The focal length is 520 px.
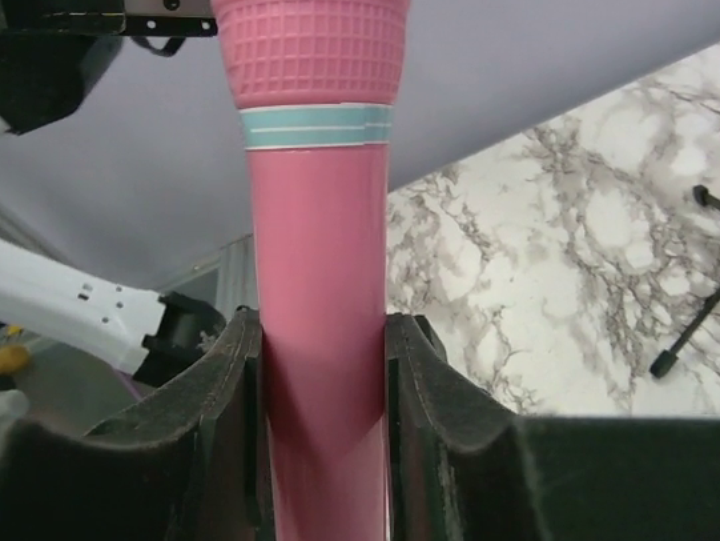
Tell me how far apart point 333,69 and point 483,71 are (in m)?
0.60

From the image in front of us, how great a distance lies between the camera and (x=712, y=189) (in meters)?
0.48

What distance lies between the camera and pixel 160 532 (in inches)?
2.40

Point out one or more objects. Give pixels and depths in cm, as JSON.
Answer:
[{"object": "pink shaft", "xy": [320, 268], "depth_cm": 11.5}]

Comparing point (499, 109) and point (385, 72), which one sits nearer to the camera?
point (385, 72)

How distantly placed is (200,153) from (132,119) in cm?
9.0

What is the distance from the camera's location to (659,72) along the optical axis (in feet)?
2.04

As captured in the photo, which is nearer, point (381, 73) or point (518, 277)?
point (381, 73)

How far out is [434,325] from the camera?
527 millimetres

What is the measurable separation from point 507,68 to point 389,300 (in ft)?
1.07

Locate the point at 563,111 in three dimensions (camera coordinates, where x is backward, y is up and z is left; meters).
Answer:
(-0.690, 0.212, -0.271)

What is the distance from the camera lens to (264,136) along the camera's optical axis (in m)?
0.11

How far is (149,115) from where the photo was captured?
63.2 centimetres

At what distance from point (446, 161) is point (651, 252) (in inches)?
12.47

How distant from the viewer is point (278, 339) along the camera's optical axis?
0.402ft

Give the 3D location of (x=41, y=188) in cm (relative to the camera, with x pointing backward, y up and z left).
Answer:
(-67.9, 10.8, 42.1)

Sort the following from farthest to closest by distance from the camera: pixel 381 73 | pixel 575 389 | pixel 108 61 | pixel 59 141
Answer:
1. pixel 59 141
2. pixel 575 389
3. pixel 108 61
4. pixel 381 73

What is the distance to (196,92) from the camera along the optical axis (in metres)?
0.62
